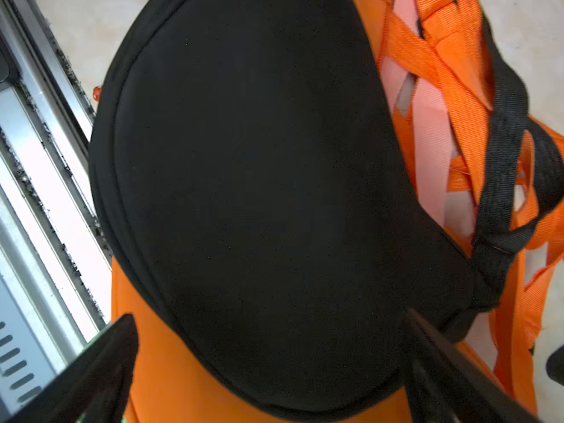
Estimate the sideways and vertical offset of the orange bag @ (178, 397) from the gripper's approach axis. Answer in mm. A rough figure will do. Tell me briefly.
Move the gripper 40 millimetres left and 61 millimetres down.
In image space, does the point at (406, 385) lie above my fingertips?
No.
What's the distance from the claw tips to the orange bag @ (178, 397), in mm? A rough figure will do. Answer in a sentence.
The straight-line distance between the gripper tips and the orange bag @ (178, 397) is 74 millimetres.
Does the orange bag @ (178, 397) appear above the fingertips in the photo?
No.
